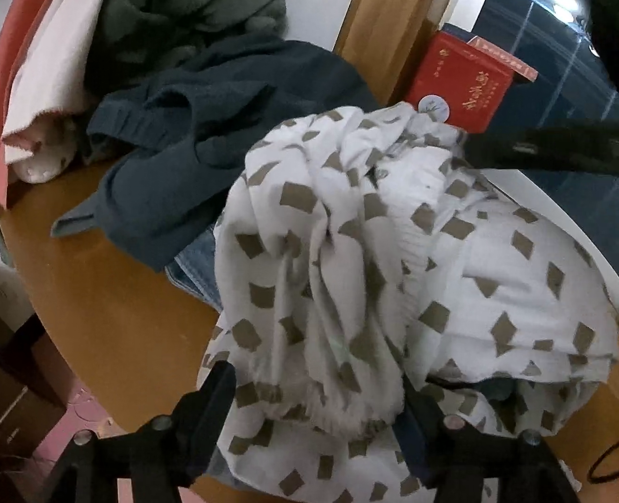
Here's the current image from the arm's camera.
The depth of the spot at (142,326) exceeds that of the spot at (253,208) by 2.8 in.
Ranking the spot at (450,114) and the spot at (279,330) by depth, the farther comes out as the spot at (450,114).
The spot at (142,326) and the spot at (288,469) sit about 5.8 in from each other.
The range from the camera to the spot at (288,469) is 4.0 in.
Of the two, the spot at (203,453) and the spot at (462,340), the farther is the spot at (462,340).
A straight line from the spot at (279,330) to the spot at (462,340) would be 3.1 in long.
